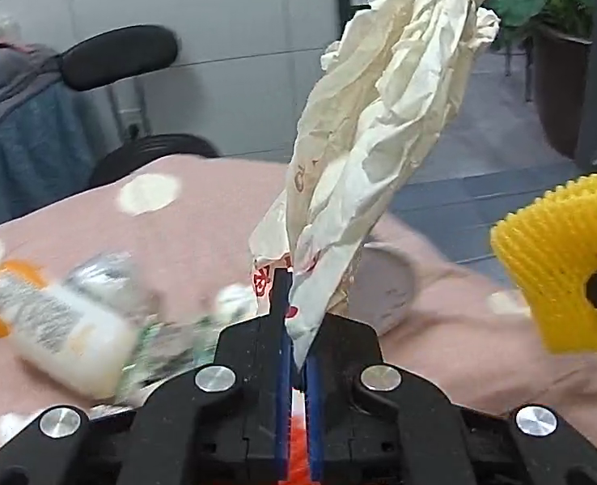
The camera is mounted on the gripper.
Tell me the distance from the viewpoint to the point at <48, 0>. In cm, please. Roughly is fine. Estimated at 112 centimeters.
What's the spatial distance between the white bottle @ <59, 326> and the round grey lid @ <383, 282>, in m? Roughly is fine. Approximately 0.21 meters.
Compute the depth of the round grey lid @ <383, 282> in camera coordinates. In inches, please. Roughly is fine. 12 inches from the camera.
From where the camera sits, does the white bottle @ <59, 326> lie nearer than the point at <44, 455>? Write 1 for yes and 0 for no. 0
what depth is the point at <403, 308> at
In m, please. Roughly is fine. 0.33 meters or so.
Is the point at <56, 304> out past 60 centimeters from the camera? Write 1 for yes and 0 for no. 0
